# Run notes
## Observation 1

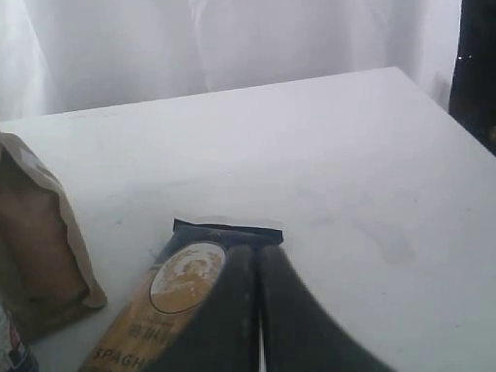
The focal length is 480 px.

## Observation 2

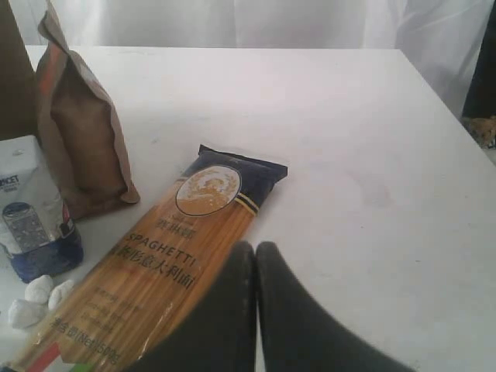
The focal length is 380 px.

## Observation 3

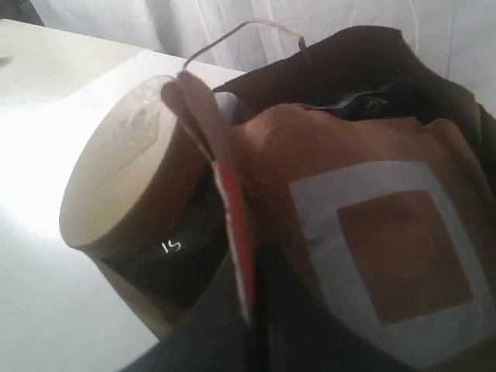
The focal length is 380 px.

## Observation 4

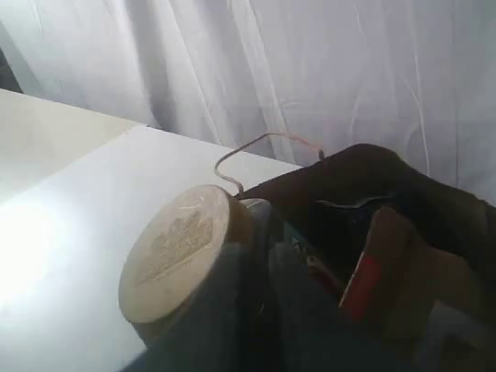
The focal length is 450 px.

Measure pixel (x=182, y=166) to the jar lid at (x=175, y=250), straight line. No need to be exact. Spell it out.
seventy-four centimetres

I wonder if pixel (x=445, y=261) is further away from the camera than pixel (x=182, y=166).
no

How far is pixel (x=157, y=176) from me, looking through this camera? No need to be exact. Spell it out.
ninety-nine centimetres

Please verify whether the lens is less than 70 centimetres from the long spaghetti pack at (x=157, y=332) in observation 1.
yes

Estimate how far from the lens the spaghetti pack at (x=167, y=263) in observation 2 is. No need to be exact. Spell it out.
twenty-eight centimetres

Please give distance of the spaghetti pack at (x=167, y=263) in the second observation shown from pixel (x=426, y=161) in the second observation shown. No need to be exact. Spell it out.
thirty-one centimetres

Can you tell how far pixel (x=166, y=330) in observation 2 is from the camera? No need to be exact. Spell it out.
twenty-five centimetres

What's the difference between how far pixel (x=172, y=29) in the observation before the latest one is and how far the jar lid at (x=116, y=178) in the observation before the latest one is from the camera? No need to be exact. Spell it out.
one hundred centimetres

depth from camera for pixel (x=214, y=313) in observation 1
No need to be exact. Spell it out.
nine centimetres

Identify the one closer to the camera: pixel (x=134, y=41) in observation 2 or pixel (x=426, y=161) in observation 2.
pixel (x=426, y=161) in observation 2

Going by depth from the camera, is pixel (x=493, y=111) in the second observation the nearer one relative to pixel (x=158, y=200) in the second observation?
no

